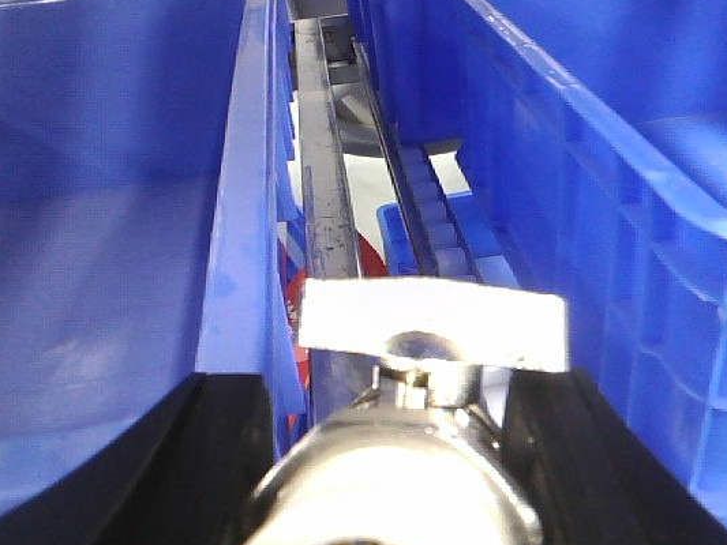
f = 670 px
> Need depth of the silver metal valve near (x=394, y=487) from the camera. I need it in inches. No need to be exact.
3
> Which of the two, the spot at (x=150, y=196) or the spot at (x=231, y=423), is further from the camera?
spot at (x=150, y=196)
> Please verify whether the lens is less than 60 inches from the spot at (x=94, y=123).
Yes
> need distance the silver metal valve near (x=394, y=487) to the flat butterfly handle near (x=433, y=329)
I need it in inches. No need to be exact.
1
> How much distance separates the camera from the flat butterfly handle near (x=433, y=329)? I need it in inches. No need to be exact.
4
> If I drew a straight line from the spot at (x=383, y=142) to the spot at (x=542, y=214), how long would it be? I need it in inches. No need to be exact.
11
